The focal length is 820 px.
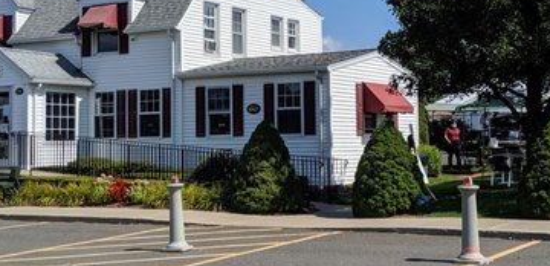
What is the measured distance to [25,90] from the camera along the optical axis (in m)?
25.6

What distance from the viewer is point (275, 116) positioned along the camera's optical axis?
23.3 meters

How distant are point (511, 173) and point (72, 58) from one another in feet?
49.6

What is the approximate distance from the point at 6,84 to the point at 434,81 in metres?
15.2

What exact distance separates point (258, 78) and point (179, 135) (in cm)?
335

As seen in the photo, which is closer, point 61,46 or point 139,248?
point 139,248

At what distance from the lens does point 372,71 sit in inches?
944

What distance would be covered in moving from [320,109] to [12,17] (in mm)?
12929

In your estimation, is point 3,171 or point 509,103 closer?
point 509,103

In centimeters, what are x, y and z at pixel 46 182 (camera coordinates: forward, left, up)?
(2199, 595, -129)

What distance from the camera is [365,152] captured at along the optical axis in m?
16.1

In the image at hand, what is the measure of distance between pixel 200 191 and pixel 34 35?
40.3ft

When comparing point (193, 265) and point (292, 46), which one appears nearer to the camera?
point (193, 265)

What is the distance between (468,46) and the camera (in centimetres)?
1568

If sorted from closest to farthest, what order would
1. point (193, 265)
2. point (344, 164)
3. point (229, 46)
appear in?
point (193, 265)
point (344, 164)
point (229, 46)

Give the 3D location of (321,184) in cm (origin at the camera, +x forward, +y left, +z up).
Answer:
(2201, -125, -137)

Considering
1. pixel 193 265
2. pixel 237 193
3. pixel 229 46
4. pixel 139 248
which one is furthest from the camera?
pixel 229 46

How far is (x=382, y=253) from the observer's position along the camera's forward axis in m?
11.7

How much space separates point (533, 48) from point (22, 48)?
64.7 ft

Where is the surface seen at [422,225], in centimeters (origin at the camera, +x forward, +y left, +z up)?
(1403, -253, -159)

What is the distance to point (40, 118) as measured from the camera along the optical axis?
25.9m

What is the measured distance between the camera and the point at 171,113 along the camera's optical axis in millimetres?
25191

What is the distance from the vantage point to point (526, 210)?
1433 cm
